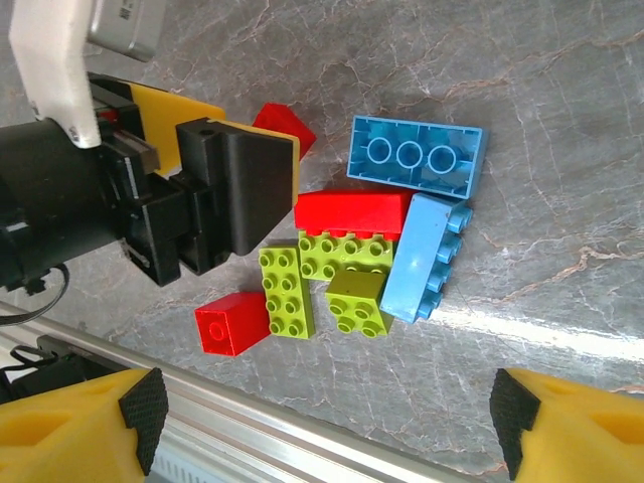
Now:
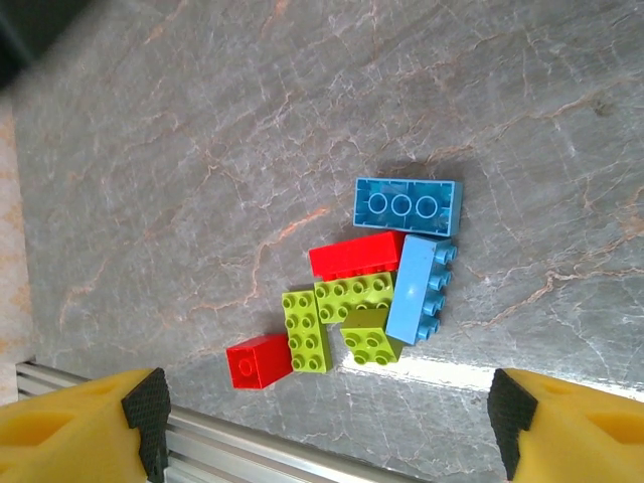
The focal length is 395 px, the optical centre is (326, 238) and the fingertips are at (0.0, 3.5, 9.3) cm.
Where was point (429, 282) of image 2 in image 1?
[438, 253]
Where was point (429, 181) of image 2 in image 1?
[447, 126]
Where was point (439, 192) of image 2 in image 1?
[459, 141]
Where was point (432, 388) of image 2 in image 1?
[426, 365]
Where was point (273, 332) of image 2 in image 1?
[249, 289]
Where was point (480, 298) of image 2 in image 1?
[494, 271]
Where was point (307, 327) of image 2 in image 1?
[287, 289]
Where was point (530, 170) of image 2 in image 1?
[581, 118]
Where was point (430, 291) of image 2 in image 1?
[437, 263]
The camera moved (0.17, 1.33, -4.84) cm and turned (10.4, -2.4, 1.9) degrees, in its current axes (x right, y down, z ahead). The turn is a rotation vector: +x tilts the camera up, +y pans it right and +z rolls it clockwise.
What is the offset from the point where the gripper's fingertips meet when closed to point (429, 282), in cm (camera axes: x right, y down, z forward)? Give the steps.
In image 1: (438, 253)
Lens distortion: small
Corrected for the turn = (438, 253) rotated by (-10.4, 2.4, -1.9) degrees = (461, 323)
Parallax in y = 323 - 282 = 41 px
Pixels from centre = 323 - 238 = 85 px
Depth = (focal length * move down - pixels from centre * move ahead) / parallax = (395 * 1.33 - 85 * (-4.84)) / 41 = (525.35 - (-411.4)) / 41 = 936.75 / 41 = 22.8 cm
Right of the camera = (x - centre x) * depth / focal length = (429 - 326) * 22.8 / 395 = 5.9 cm
Down from the camera = (y - centre y) * depth / focal length = (282 - 238) * 22.8 / 395 = 2.5 cm
Offset = (right, down, depth) - fingertips = (5.9, 2.5, 22.8) - (0.0, 3.5, 9.3) = (5.9, -1.0, 13.5) cm
Between the fingers? no
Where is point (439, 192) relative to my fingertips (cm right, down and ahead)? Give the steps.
In image 1: (459, 141)
Lens distortion: small
Corrected for the turn = (459, 141) rotated by (-10.4, 2.4, -1.9) degrees = (472, 209)
Parallax in x = 472 - 439 = 33 px
Pixels from centre = 472 - 326 = 146 px
Depth = (focal length * move right - pixels from centre * move ahead) / parallax = (395 * 0.17 - 146 * (-4.84)) / 33 = (67.15 - (-706.64)) / 33 = 773.79 / 33 = 23.4 cm
Right of the camera = (x - centre x) * depth / focal length = (439 - 326) * 23.4 / 395 = 6.7 cm
Down from the camera = (y - centre y) * depth / focal length = (192 - 238) * 23.4 / 395 = -2.7 cm
Offset = (right, down, depth) - fingertips = (6.7, -2.7, 23.4) - (0.0, 3.5, 9.3) = (6.7, -6.2, 14.1) cm
Between the fingers? no
